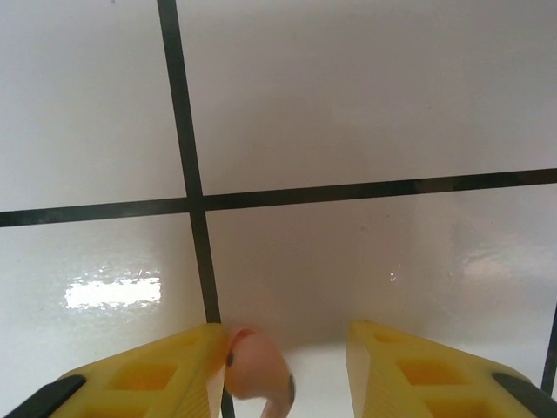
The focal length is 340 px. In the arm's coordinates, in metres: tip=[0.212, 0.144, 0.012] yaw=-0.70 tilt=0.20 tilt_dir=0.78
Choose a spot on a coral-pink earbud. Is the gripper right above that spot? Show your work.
Coral-pink earbud: at (257, 370)
Spot straight below the gripper: (285, 329)
Offset right in the picture: about -0.008 m
Offset up in the picture: about -0.008 m
Picture right, in the arm's axes = (cos(yaw), sin(yaw)) = (cos(-0.70), sin(-0.70)) = (0.765, -0.644)
Picture up, in the arm's axes = (-sin(yaw), cos(yaw)) = (0.644, 0.765)
Move = offset right * picture right + offset up * picture up = -0.008 * (0.765, -0.644) + (-0.008) * (0.644, 0.765) = (-0.011, -0.001) m
Goal = tip + move = (0.212, 0.144) + (-0.011, -0.001) = (0.201, 0.143) m
Length of the move = sqrt((-0.011)^2 + (-0.001)^2) = 0.011 m
Lined up (within 0.02 m)? 0.011 < 0.02, so yes
